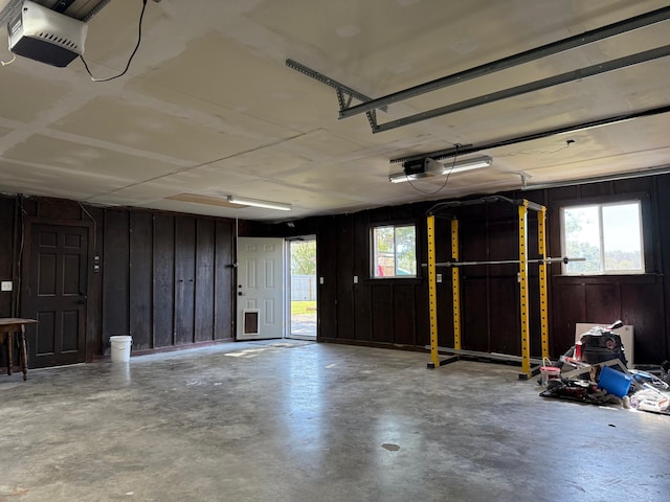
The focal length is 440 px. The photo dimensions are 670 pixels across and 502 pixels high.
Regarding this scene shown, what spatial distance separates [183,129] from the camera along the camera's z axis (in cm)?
384

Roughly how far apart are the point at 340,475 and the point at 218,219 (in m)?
7.02

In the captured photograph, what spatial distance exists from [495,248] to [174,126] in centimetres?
511

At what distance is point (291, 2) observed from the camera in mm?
2117

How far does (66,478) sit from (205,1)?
3.03 m

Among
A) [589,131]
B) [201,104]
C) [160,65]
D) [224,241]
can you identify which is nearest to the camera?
[160,65]

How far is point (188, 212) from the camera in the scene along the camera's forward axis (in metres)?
8.54

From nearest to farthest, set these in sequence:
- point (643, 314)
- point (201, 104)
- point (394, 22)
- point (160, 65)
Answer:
point (394, 22) < point (160, 65) < point (201, 104) < point (643, 314)

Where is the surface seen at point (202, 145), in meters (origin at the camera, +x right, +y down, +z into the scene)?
(-1.31, -1.04, 4.32)

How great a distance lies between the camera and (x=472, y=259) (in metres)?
7.13

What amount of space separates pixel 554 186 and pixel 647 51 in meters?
4.06

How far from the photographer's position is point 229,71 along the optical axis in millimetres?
2803

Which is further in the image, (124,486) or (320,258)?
(320,258)

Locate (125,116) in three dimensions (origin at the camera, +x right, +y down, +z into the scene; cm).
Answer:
(-170, -109, 354)

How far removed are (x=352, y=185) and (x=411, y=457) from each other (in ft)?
13.1

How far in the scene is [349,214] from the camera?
882 centimetres

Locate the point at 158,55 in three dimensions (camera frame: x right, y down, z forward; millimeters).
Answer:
(-1044, -1156, 2588)

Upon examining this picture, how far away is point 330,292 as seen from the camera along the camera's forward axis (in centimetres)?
905

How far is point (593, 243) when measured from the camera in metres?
6.08

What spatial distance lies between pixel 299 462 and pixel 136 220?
6243mm

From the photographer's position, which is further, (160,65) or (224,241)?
(224,241)

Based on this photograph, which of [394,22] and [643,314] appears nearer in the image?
[394,22]

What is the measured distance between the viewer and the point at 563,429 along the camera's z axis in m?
3.71
